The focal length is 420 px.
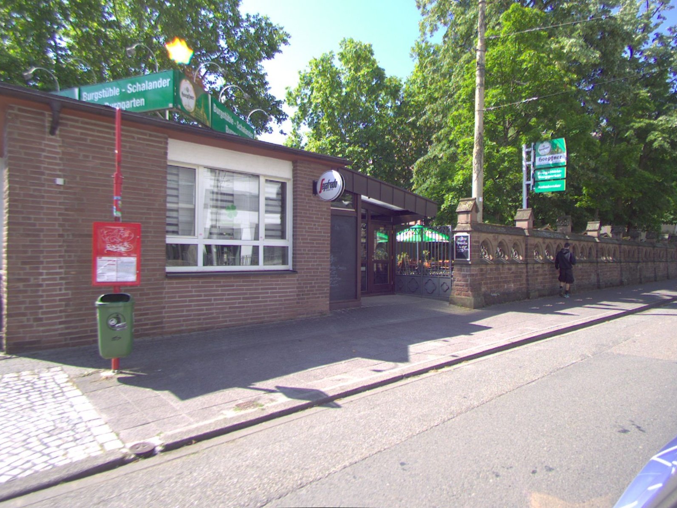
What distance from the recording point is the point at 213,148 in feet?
25.3

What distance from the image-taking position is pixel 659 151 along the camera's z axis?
106ft

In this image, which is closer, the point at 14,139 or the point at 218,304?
the point at 14,139

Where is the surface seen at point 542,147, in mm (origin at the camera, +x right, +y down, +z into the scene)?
(7089, -3560, 14790)

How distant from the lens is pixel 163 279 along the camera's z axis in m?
6.93

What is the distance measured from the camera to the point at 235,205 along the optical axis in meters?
8.18

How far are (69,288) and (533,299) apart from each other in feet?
40.5

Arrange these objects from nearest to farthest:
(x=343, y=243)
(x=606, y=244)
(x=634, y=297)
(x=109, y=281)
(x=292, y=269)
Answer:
(x=109, y=281) < (x=292, y=269) < (x=343, y=243) < (x=634, y=297) < (x=606, y=244)

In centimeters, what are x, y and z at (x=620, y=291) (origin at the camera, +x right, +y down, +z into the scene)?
(1109, 143, 1684)

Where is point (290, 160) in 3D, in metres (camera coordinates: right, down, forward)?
(-1.02, -1.91, 8.91)

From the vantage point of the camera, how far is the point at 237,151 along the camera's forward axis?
8049 millimetres

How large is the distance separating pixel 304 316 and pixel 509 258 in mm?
7209

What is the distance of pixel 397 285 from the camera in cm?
1323

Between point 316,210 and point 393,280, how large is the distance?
493 cm

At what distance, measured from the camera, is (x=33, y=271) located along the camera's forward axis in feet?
18.7

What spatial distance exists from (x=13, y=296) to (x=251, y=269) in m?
3.79

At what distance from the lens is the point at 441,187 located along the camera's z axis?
17.0m

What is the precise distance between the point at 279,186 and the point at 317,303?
2981 mm

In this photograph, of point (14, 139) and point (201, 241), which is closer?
point (14, 139)

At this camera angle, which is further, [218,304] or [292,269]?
[292,269]

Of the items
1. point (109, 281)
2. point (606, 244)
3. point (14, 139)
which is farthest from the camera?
point (606, 244)

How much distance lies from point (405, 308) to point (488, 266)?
319 centimetres

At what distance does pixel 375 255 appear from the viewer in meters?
13.5
